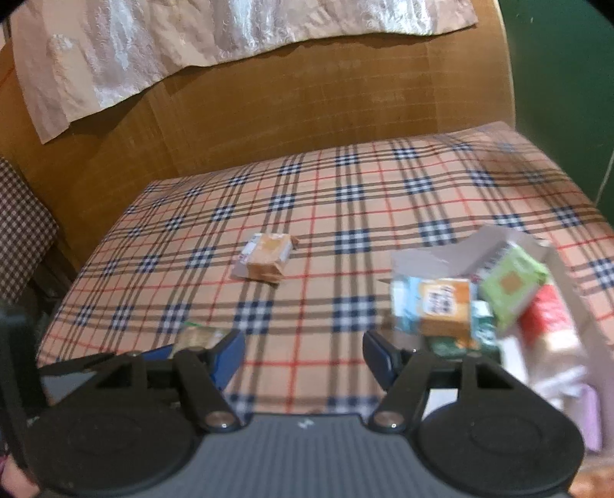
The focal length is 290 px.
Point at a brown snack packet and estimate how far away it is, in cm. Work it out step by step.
Pixel: (267, 255)
Opposite edges: (240, 252), (287, 260)
Span in the image = √((287 − 240)² + (260 − 252)²) = 48 px
Actual span ≈ 5.4 cm
Depth = focal length × actual span / span in the image = 290 × 5.4 / 48 = 32.6 cm
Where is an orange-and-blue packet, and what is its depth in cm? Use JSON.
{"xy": [441, 303], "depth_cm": 19.1}
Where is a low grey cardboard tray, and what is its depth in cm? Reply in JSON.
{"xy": [441, 257], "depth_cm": 24.4}
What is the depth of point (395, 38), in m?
0.503
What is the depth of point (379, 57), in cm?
54.1
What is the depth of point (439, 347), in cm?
18.3
